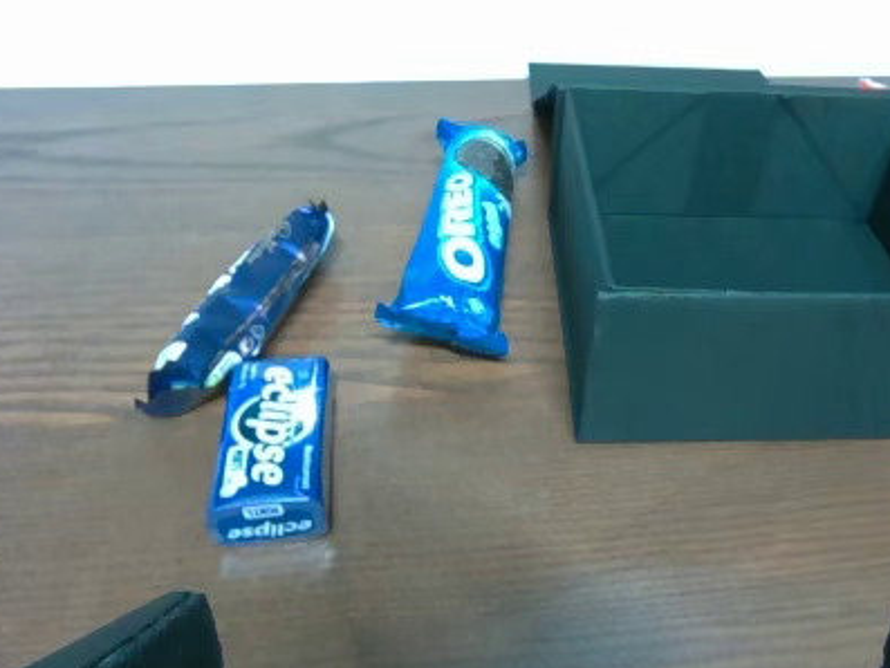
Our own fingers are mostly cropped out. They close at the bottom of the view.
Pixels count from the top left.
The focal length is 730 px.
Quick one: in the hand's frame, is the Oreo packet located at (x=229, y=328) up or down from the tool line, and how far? Down: 0.045 metres
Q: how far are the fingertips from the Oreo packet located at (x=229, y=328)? Approx. 0.259 metres
